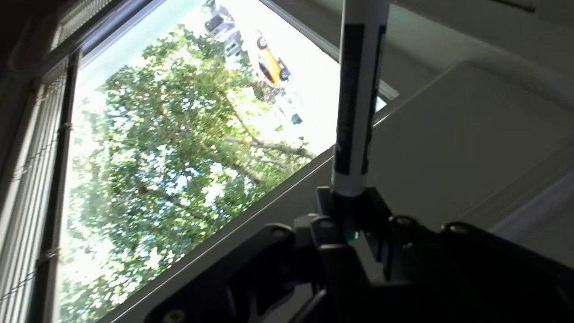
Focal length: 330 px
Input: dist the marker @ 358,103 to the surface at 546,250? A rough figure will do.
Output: 229 mm.
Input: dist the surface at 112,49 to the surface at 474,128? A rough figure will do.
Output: 1254 mm.
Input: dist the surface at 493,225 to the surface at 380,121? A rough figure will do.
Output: 141 mm.
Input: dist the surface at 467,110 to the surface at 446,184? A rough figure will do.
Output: 79 mm.
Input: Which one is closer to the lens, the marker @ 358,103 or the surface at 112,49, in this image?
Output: The marker @ 358,103.
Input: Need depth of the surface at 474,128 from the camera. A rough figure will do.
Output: 288 mm.
